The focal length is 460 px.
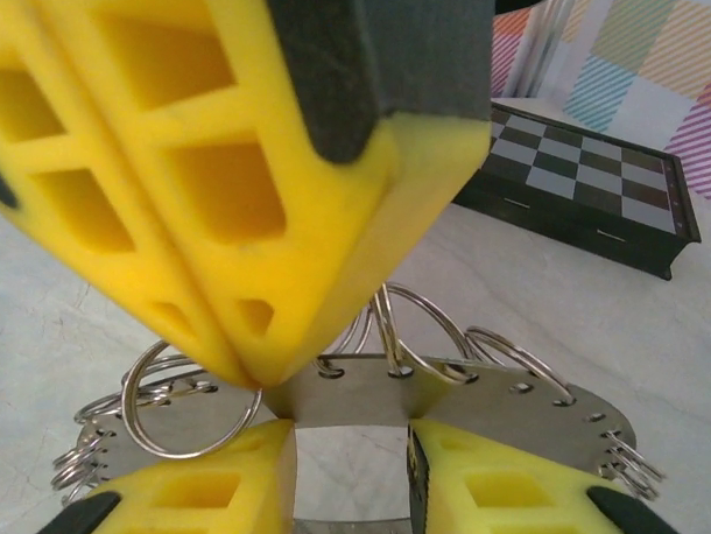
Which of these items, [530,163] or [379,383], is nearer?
[379,383]

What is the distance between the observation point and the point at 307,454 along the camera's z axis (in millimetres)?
223

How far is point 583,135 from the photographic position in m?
0.496

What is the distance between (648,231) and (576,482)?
369 millimetres

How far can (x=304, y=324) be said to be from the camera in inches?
1.77

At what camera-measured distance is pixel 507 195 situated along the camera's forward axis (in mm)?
400

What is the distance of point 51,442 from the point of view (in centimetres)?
20.6

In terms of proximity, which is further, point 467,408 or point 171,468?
point 467,408

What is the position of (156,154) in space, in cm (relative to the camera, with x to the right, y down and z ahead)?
(-1.7, -1.0, 3.8)

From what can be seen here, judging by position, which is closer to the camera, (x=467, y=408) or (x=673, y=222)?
(x=467, y=408)

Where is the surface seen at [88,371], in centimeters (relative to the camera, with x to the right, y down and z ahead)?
(-14.2, 5.5, 23.7)

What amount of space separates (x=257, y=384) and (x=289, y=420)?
0.119ft

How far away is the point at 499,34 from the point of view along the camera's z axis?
0.696m

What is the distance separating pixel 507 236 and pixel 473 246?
4.1cm

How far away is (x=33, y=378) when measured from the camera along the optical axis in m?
0.230

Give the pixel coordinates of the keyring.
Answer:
(351, 393)

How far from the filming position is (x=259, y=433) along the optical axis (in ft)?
0.270

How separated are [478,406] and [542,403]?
0.012 m
